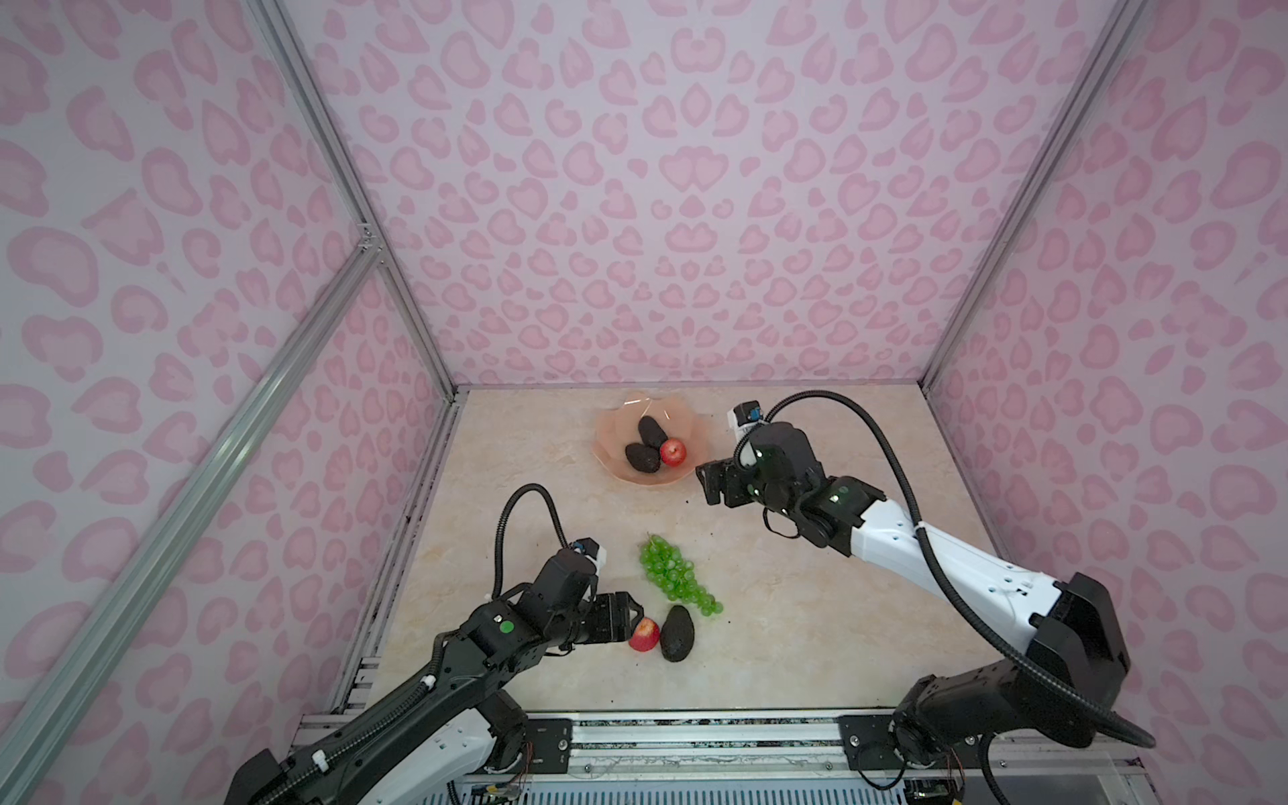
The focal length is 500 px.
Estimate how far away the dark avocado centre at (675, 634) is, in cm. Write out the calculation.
Edges: (675, 604), (675, 663)
Real size: about 9.4 cm
Apparent size = 663 - 604 = 59 px
Depth = focal length * real size / apparent size = 500 * 9.4 / 59 = 79.7 cm
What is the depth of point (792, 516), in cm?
60.8
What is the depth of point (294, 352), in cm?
73.5
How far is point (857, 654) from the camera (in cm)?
83.3
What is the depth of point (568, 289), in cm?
106.8
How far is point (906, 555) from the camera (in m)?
0.514
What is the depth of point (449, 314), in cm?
110.5
